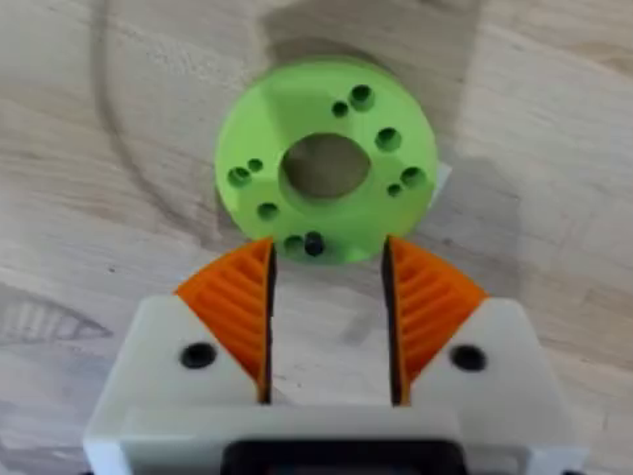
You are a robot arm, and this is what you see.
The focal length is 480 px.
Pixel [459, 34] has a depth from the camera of 18 cm.
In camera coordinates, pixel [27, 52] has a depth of 19 cm.
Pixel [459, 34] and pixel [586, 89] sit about 6 cm from each other.
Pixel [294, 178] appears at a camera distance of 21 cm.
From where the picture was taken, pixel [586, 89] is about 19 cm away.
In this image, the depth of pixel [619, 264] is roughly 24 cm.
